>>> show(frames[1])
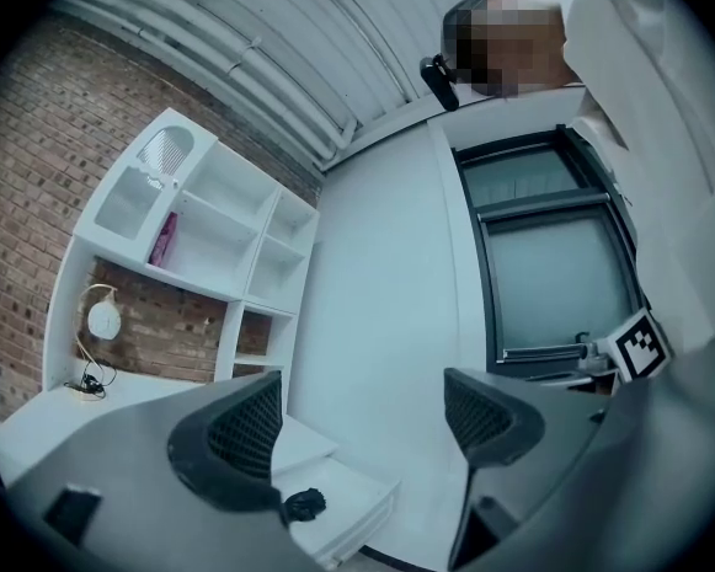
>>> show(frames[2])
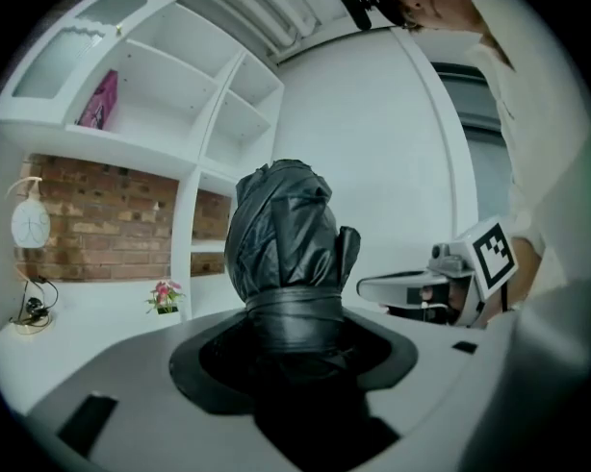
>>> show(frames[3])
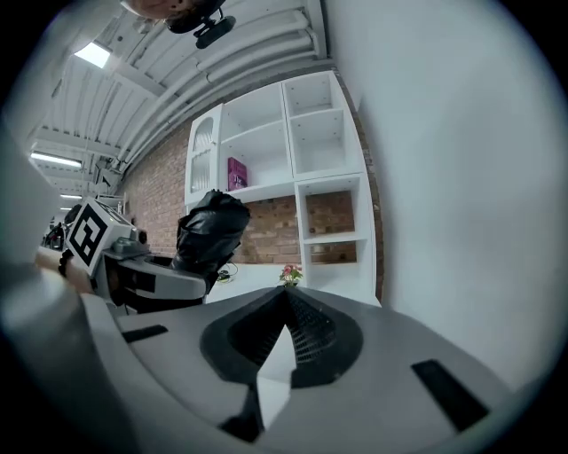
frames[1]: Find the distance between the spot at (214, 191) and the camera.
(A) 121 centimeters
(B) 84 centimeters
(B) 84 centimeters

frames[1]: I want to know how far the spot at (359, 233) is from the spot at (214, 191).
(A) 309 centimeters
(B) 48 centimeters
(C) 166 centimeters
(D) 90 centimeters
(D) 90 centimeters

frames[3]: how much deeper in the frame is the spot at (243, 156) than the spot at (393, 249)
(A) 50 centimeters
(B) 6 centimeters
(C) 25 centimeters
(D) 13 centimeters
(C) 25 centimeters

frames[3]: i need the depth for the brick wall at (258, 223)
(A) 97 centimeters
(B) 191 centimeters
(A) 97 centimeters

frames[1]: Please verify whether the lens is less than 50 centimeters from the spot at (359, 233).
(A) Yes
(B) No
(B) No

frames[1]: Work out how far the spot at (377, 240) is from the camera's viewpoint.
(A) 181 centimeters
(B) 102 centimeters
(B) 102 centimeters

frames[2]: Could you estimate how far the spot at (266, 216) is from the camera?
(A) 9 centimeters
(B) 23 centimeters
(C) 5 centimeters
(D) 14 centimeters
(A) 9 centimeters

